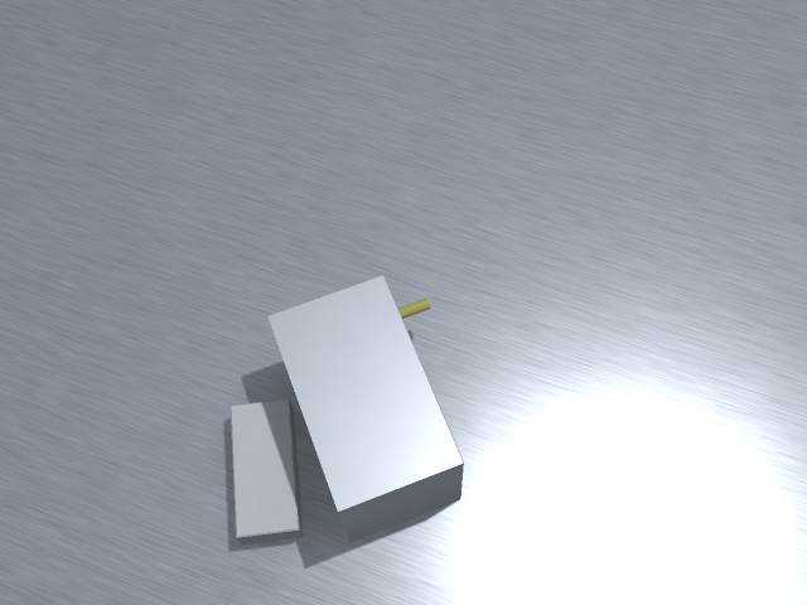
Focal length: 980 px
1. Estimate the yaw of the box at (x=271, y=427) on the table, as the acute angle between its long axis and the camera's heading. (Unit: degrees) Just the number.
3
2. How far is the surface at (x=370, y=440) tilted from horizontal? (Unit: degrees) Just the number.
0
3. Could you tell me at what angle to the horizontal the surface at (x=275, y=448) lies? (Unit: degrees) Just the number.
0
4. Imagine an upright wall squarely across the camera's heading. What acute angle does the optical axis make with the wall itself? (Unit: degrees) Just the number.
26
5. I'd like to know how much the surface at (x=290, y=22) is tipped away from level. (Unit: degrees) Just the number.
0
